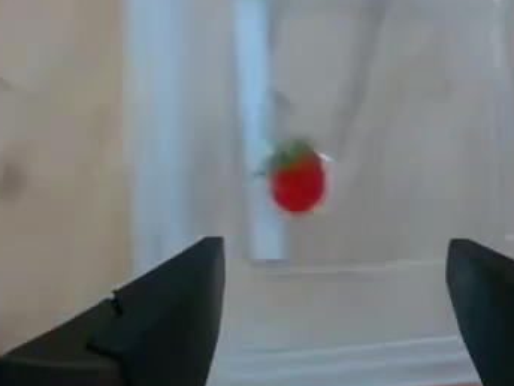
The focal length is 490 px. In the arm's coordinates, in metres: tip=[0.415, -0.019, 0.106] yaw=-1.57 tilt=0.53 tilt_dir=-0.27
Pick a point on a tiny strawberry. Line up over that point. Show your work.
Tiny strawberry: pixel (296, 181)
Where the gripper would land: (285, 254)
Offset right in the image ≈ 0.002 m
Offset up in the image ≈ 0.027 m
Image right, in the arm's axes = (cos(yaw), sin(yaw)) = (cos(-1.57), sin(-1.57)) = (0.001, -1.000)
Image up, in the arm's axes = (-sin(yaw), cos(yaw)) = (1.000, 0.001)
Move = offset right × image right + offset up × image up = 0.002 × (0.001, -1.000) + 0.027 × (1.000, 0.001) = (0.027, -0.002) m
Target = tip + move = (0.415, -0.019) + (0.027, -0.002) = (0.442, -0.021) m
Distance to move = √(0.027² + (-0.002)²) = 0.027 m
Lined up to begin with (within 0.02 m)? 0.027 ≥ 0.02, so no
